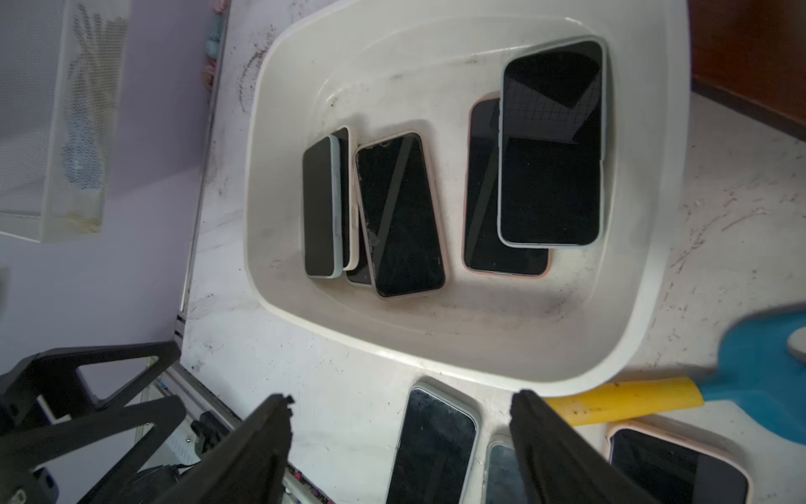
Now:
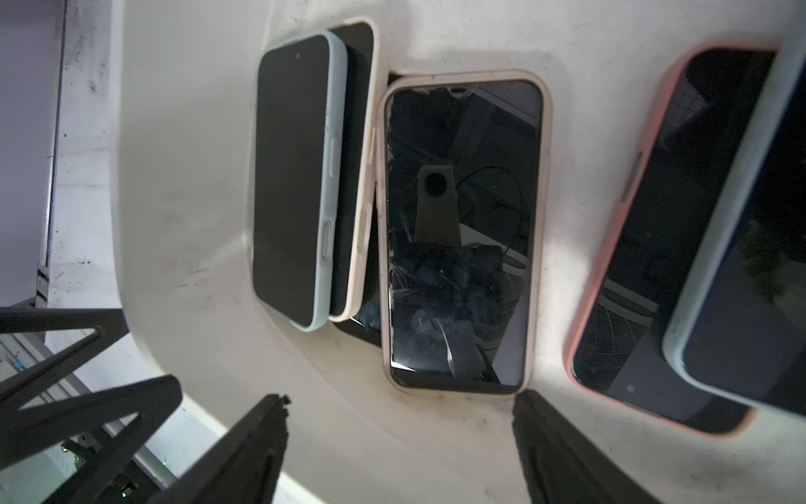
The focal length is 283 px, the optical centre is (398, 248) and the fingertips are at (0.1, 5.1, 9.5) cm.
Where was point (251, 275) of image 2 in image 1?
[304, 264]
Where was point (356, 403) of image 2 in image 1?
[361, 312]
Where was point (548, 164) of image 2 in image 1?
[432, 168]
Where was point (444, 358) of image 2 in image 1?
[402, 274]
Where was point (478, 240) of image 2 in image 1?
[407, 208]
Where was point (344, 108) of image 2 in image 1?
[339, 163]
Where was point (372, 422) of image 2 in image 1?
[370, 317]
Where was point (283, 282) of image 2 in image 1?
[319, 255]
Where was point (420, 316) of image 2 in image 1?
[386, 255]
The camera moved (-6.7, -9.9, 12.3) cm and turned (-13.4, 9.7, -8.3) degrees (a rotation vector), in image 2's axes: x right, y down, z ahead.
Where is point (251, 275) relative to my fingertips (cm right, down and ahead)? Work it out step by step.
Same point in image 1: (304, 264)
Lens distortion: small
With the camera's turn undone = (304, 264) rotated by (13.4, -9.7, 8.3) degrees = (248, 177)
Disparity in y = 177 − 275 = -98 px
Pixels from centre = 177 − 248 = -71 px
Depth = (focal length × move down − pixels from centre × move ahead) ÷ disparity = (283 × (-9.9) − (-71) × 12.3) ÷ (-98) = (-2801.7 − (-873.3)) ÷ (-98) = -1928.4 ÷ (-98) = 19.7 cm
Right of the camera = (x − centre x) × depth ÷ focal length = (251 − 398) × 19.7 ÷ 283 = -10.2 cm
Down from the camera = (y − centre y) × depth ÷ focal length = (275 − 248) × 19.7 ÷ 283 = 1.9 cm
Offset = (right, down, depth) − fingertips = (-10.2, 1.9, 19.7) − (0.1, 5.1, 9.5) = (-10.3, -3.2, 10.2) cm
Would the fingertips close on that exact spot? no
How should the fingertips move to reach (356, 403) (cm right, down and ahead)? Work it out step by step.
Same point in image 1: (361, 312)
Lens distortion: small
With the camera's turn undone = (361, 312) rotated by (13.4, -9.7, 8.3) degrees = (308, 236)
Disparity in y = 236 − 403 = -167 px
Pixels from centre = 236 − 248 = -12 px
Depth = (focal length × move down − pixels from centre × move ahead) ÷ disparity = (283 × (-9.9) − (-12) × 12.3) ÷ (-167) = (-2801.7 − (-147.6)) ÷ (-167) = -2654.1 ÷ (-167) = 15.9 cm
Right of the camera ≈ -2.4 cm
Down from the camera ≈ 8.1 cm
Offset = (right, down, depth) − fingertips = (-2.4, 8.1, 15.9) − (0.1, 5.1, 9.5) = (-2.5, 3.0, 6.4) cm
Would the fingertips close on that exact spot? no
